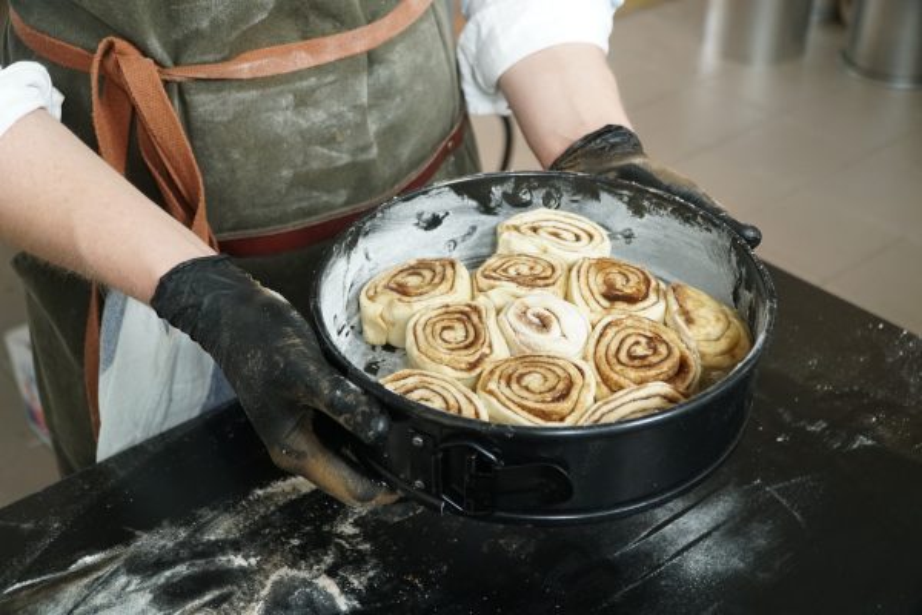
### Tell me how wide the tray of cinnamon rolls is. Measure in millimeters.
280 mm

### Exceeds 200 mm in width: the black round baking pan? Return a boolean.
True

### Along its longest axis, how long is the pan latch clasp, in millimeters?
74 mm

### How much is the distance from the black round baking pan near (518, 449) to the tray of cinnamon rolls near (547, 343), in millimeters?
144 mm

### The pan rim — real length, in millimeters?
255 mm

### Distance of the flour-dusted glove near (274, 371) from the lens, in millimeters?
967 mm

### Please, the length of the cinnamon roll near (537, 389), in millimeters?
71 mm

